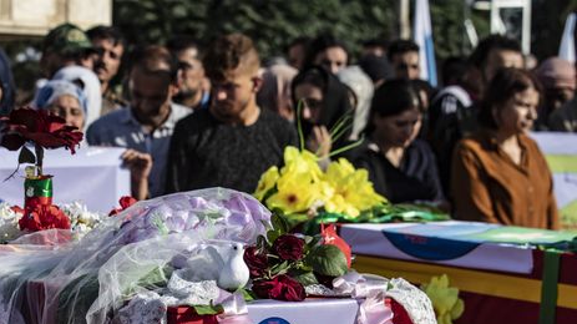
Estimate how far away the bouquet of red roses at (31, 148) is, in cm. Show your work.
Edges: (46, 110), (29, 233)
Actual size ≈ 34.1 cm
Apparent size = sqrt((46 - 29)^2 + (233 - 110)^2) = 124 px
Focal length ≈ 2760 px
Distance = focal length * actual size / apparent size = 2760 * 34.1 / 124 = 759.0 cm
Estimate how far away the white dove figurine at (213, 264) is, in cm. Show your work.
Edges: (183, 267), (248, 267)
Actual size ≈ 14.7 cm
Apparent size = 248 - 183 = 65 px
Distance = focal length * actual size / apparent size = 2760 * 14.7 / 65 = 624.2 cm
